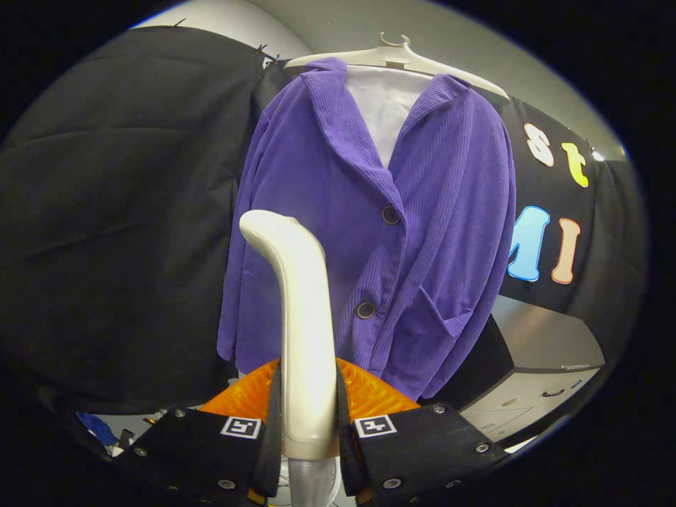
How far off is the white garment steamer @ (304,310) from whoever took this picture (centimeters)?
about 12 centimeters

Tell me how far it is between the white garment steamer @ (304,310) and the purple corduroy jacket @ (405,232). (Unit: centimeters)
about 15 centimeters

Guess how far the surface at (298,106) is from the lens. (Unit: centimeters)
about 23 centimeters

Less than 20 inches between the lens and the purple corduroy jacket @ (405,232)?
yep

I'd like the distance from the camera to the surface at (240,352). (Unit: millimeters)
about 318 millimeters

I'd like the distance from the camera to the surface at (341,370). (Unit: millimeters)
about 114 millimeters

